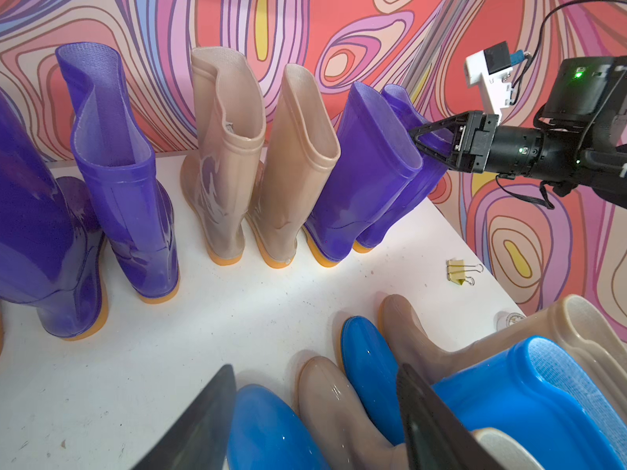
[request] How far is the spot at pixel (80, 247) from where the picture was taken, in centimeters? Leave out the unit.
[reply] 30.8
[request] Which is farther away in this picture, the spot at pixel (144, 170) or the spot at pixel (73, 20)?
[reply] spot at pixel (73, 20)
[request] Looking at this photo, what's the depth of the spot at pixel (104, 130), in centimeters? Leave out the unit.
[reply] 20.3
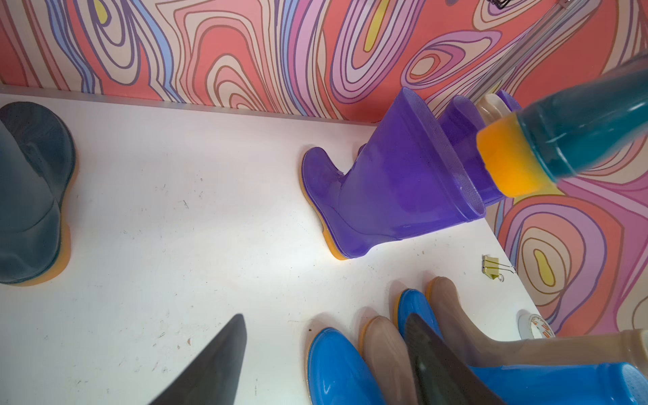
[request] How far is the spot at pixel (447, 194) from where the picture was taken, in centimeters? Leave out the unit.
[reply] 24.6
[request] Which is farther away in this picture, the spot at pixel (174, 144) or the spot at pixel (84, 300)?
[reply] spot at pixel (174, 144)
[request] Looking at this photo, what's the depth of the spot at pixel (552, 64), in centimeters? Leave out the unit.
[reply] 59.9
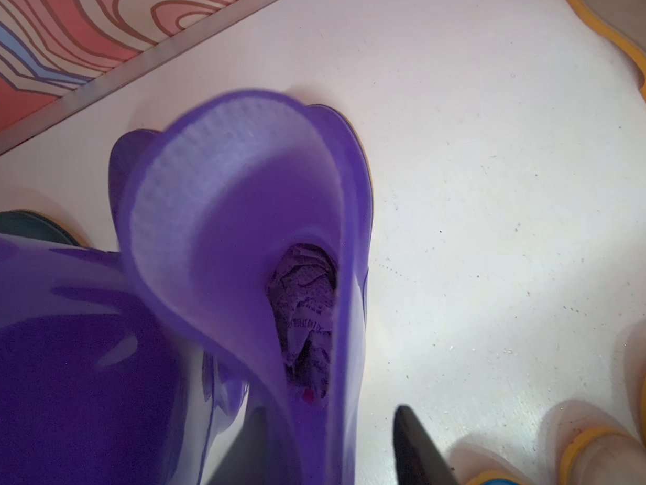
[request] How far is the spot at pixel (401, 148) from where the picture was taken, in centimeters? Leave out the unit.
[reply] 33.3
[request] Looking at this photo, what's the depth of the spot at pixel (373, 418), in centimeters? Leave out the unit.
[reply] 32.1
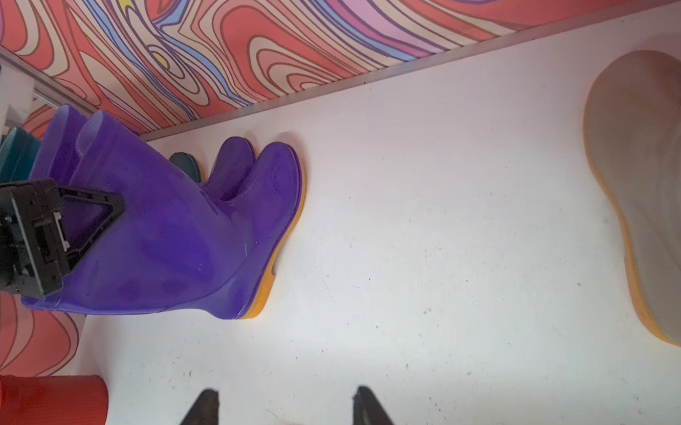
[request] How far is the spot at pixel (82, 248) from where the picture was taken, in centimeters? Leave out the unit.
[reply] 24.0
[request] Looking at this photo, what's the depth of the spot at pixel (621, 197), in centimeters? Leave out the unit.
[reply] 32.7
